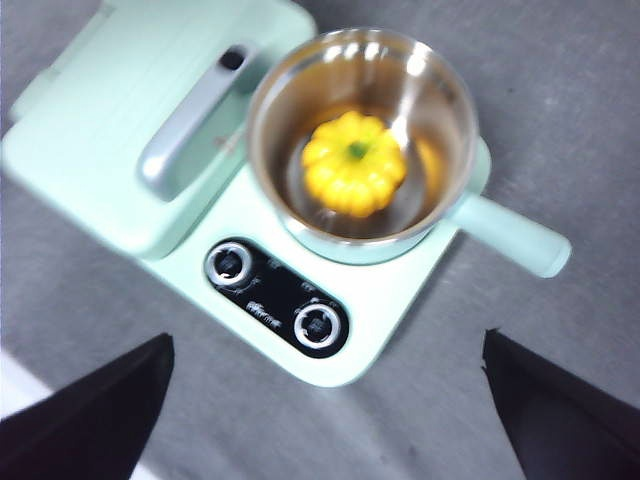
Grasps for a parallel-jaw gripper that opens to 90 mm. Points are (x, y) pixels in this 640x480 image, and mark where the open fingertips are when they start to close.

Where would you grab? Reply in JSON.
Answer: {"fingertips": [[280, 323], [356, 323]]}

